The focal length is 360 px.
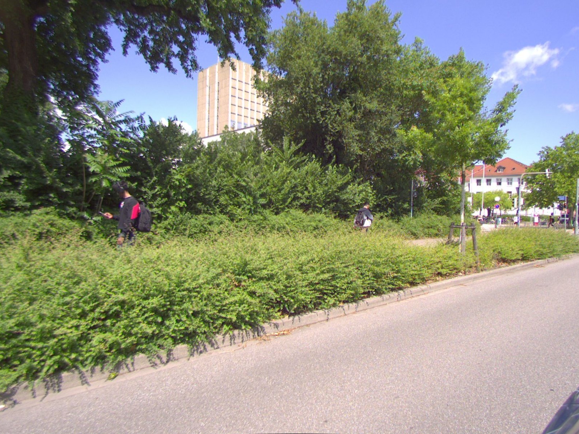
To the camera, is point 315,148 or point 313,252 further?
point 315,148

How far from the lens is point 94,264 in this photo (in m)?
4.11

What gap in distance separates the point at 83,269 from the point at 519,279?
345 inches

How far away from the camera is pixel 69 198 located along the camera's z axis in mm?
9288

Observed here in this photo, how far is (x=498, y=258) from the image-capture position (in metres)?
10.7

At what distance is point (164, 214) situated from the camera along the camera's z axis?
34.6ft

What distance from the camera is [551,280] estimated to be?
825 centimetres

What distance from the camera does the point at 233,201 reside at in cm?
1240

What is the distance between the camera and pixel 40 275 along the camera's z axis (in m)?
3.62

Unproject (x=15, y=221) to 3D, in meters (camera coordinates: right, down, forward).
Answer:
(-6.03, 0.08, 8.07)

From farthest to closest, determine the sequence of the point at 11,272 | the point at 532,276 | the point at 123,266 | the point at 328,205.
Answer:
the point at 328,205 > the point at 532,276 > the point at 123,266 > the point at 11,272

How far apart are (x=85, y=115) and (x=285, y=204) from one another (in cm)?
733

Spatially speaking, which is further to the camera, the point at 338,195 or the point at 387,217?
the point at 387,217

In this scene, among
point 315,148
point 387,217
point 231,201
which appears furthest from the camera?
point 315,148

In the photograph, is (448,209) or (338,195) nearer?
(338,195)

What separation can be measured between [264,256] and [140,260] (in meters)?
1.58

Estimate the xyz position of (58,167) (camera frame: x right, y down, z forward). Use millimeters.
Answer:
(-5999, -1224, 9472)

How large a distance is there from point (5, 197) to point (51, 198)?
1.15 m

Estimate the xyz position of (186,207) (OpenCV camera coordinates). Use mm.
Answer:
(-3252, -309, 11496)

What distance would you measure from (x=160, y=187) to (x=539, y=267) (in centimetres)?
1132

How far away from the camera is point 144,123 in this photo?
988cm

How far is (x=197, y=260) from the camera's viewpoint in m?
5.12

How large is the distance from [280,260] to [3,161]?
7.90 m
